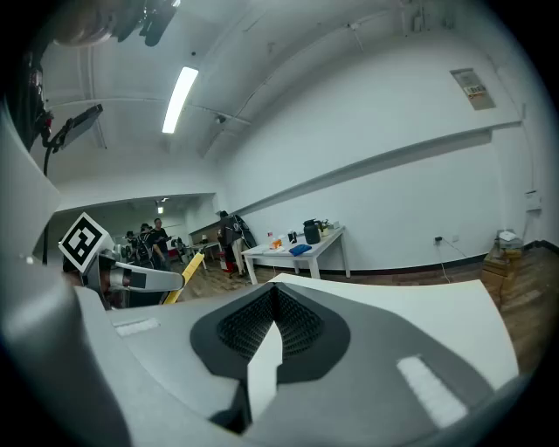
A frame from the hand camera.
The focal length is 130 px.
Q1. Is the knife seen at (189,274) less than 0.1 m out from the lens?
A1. no

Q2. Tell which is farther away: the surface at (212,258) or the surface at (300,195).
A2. the surface at (212,258)

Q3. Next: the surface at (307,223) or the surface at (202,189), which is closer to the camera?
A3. the surface at (307,223)

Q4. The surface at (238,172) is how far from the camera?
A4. 2.71 m

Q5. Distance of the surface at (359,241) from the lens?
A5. 1.48 m

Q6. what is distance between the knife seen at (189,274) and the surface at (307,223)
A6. 1.06 m

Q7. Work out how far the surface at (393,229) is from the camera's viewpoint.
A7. 1.21 m

